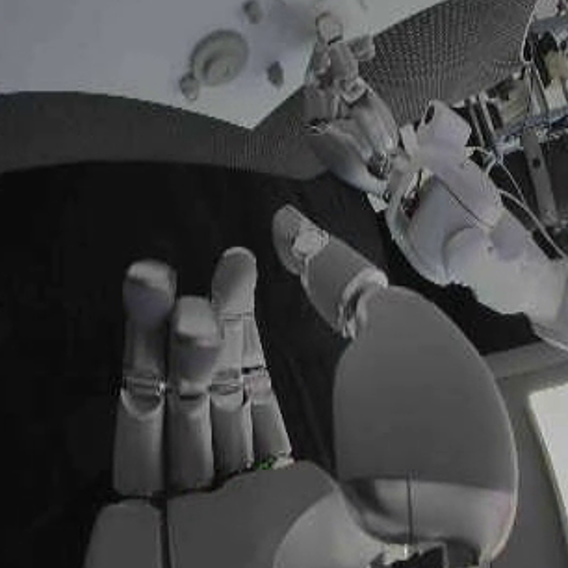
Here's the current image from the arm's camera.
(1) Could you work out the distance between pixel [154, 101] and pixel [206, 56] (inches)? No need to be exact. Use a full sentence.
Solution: The Euclidean distance from pixel [154, 101] to pixel [206, 56] measures 3 inches.
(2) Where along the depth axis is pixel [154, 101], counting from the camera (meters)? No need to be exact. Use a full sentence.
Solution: In camera coordinates, pixel [154, 101] has a depth of 0.25 meters.
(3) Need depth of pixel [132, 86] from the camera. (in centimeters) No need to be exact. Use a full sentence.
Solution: The distance between the lens and pixel [132, 86] is 21 centimeters.
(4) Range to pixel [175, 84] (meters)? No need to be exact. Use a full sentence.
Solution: Pixel [175, 84] has a depth from the camera of 0.24 meters.
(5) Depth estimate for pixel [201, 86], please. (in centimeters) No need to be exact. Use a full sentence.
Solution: The distance from the camera to pixel [201, 86] is 27 centimeters.
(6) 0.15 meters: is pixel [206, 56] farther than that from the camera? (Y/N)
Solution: Y
